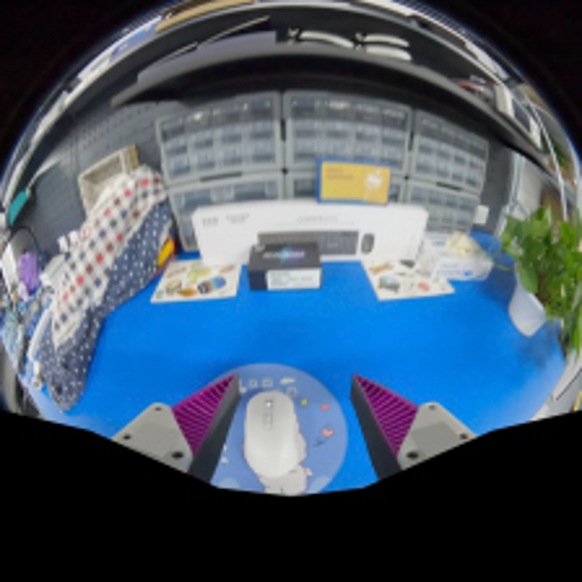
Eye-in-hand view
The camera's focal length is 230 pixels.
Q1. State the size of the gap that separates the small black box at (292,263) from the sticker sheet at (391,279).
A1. 11 cm

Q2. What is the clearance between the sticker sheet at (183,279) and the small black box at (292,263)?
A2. 4 cm

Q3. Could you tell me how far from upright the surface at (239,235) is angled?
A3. 3°

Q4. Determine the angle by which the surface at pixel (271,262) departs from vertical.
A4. 88°

